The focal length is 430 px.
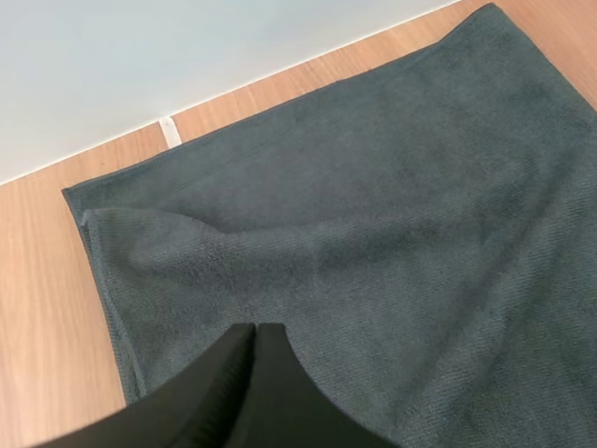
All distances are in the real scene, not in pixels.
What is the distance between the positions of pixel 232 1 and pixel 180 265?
17.9cm

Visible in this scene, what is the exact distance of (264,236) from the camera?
0.970 ft

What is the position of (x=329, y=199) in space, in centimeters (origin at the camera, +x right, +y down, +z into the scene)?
(2.3, -1.8, 31.4)

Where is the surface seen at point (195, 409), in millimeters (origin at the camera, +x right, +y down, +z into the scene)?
(-17, 30, 69)

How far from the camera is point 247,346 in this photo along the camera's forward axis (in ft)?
0.342

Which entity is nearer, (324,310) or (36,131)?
(324,310)

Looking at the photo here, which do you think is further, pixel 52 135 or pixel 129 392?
pixel 52 135

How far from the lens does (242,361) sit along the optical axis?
9.7cm

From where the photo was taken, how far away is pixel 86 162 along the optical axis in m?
0.356

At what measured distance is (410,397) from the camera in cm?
26.0

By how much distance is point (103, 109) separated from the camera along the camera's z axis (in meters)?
0.331

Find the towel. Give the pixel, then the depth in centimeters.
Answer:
(385,224), 30.0 centimeters

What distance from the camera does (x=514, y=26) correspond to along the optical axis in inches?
13.02

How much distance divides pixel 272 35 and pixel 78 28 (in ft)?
0.437

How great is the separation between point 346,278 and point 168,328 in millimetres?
127

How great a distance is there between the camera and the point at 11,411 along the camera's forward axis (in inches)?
11.56

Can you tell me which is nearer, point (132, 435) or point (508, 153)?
point (132, 435)

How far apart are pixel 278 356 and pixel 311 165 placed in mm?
241
